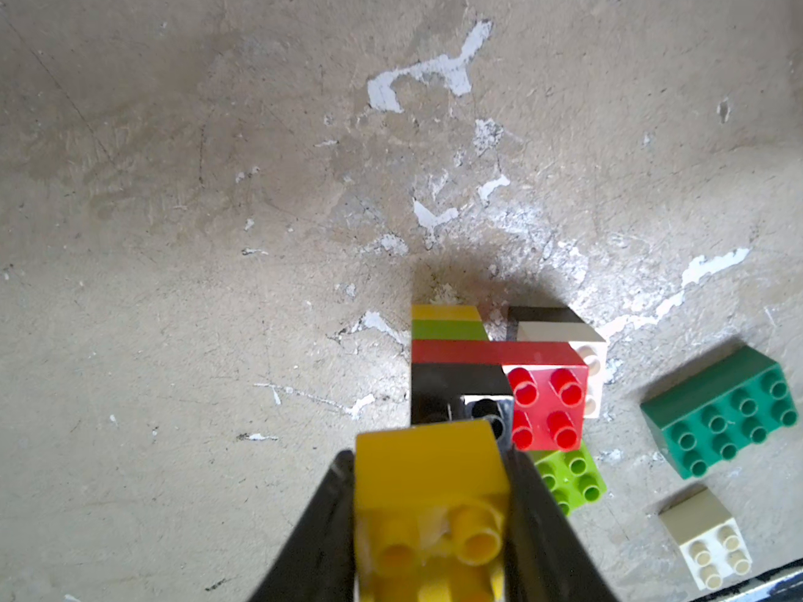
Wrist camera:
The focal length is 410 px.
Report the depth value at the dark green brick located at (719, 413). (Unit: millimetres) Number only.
194
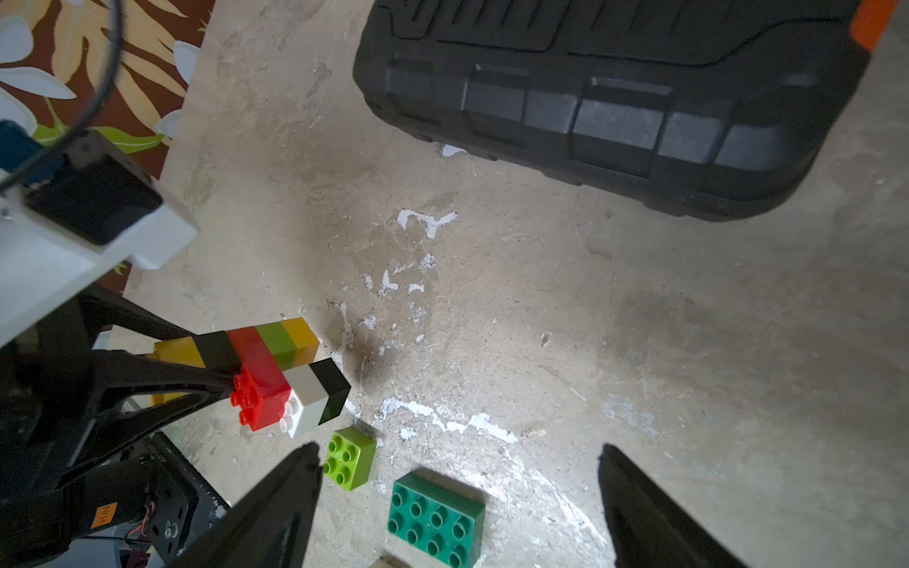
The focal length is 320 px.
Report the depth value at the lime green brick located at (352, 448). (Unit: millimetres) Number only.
249
